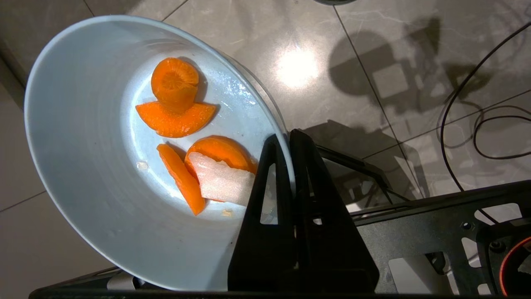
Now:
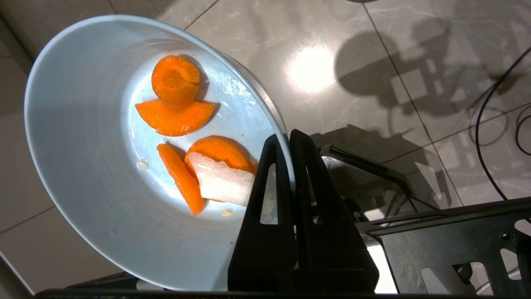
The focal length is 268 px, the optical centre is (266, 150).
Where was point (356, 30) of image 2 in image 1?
[327, 32]
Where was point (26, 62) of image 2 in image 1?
out of view
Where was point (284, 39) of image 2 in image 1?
[258, 38]
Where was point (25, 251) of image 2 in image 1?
out of view
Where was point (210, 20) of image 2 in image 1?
[183, 16]
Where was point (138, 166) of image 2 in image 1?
moved
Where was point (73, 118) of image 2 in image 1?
moved
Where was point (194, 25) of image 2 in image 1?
[167, 21]
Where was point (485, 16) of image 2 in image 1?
[446, 24]
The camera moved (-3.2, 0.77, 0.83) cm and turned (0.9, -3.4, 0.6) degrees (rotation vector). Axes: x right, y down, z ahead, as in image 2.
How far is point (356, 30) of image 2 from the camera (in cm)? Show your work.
Match in image 1: (327, 32)
Lens distortion: small
Without the rotation = (327, 32) rotated by (-0.9, 3.4, -0.6) degrees = (342, 35)
Shift in x = 342 − 356 = -14 px
Pixels from centre = 342 − 266 = 76 px
Depth = (focal length × move right − pixels from centre × move ahead) / shift = (268 × (-3.2) − 76 × 0.83) / (-14) = (-857.6 − 63.08) / (-14) = -920.68 / (-14) = 65.8 cm
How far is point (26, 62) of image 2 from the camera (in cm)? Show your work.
Match in image 1: out of view, so can't triangulate
Estimated depth ≈ 88.4 cm
